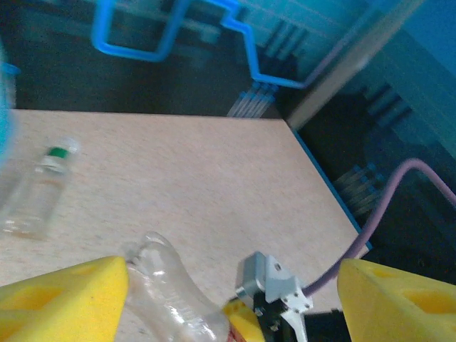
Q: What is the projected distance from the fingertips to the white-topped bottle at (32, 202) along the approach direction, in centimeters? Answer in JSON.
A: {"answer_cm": 24.6}
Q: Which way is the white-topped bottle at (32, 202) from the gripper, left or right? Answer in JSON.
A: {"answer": "left"}
